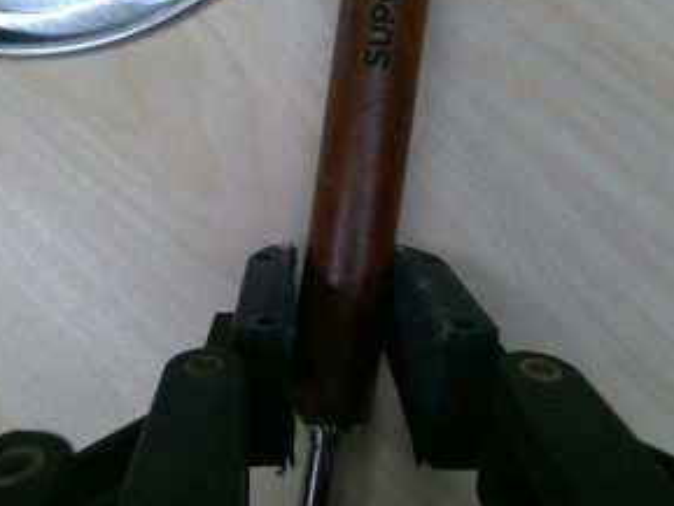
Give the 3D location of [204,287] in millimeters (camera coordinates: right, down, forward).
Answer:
(-30, 8, 113)

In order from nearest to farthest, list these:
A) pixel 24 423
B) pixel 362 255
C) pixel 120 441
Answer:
1. pixel 120 441
2. pixel 362 255
3. pixel 24 423

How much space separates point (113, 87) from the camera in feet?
0.37

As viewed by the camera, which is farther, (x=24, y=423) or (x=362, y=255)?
(x=24, y=423)

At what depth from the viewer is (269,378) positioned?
70mm

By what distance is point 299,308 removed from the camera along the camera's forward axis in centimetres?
8.6

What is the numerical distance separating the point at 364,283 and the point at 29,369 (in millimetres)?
82

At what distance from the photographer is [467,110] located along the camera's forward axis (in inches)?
4.58

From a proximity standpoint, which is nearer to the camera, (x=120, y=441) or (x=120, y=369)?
(x=120, y=441)

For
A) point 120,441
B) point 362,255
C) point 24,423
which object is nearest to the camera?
point 120,441

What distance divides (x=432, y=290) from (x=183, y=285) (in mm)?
61

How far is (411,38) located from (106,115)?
0.234 feet

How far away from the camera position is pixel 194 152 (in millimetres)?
113

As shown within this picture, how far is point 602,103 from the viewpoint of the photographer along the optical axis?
11.8 centimetres

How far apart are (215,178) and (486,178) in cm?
6.1

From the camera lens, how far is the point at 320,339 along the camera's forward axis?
0.08 meters

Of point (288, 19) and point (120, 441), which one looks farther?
point (288, 19)

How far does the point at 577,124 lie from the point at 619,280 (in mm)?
36

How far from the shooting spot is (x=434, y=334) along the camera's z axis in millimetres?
70

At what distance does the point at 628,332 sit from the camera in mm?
117

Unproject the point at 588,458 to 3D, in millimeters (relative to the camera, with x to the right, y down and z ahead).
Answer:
(25, 21, 53)

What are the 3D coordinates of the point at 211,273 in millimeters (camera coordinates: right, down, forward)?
(-29, 5, 113)
